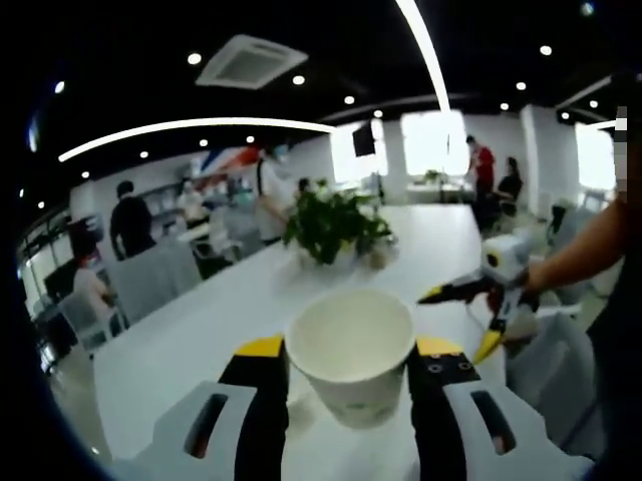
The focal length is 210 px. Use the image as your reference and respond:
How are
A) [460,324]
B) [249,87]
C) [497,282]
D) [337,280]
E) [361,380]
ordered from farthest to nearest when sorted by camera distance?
[249,87] > [337,280] > [460,324] > [497,282] > [361,380]

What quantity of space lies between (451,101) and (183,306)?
5701 mm

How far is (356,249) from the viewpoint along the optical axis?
84.8cm

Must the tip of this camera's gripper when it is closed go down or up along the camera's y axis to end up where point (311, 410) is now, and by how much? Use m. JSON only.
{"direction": "down", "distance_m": 0.244}

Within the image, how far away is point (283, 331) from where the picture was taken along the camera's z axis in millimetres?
531

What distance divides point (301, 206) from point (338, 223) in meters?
0.171

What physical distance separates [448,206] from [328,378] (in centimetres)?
182.8

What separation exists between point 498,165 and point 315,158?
4.854 m

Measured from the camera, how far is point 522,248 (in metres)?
0.246

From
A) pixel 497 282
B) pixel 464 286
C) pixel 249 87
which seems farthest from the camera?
pixel 249 87

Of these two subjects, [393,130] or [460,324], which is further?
[393,130]

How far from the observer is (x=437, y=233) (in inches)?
41.76

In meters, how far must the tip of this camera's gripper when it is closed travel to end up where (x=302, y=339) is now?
0.029

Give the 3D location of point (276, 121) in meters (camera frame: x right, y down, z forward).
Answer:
(-1.399, -2.650, 3.846)

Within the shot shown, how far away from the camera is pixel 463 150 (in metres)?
4.019

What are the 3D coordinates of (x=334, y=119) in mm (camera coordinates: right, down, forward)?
(-205, -3387, 5018)

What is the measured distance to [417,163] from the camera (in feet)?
15.564

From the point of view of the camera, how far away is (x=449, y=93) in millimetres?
3098

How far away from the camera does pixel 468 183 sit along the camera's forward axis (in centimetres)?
309.3

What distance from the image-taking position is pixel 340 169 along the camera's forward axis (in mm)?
5701

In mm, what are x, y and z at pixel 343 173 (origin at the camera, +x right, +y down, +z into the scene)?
(39, -2003, 5695)

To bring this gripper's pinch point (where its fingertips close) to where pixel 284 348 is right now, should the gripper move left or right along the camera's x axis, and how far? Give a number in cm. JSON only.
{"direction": "left", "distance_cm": 2.7}

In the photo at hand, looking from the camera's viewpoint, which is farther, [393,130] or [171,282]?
[393,130]

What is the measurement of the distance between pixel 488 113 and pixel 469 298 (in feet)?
17.639

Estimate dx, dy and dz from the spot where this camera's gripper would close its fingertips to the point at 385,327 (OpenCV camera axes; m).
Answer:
(0.026, -0.007, -0.017)

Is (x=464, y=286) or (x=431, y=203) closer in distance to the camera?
(x=464, y=286)

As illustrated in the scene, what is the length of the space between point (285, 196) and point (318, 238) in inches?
32.49
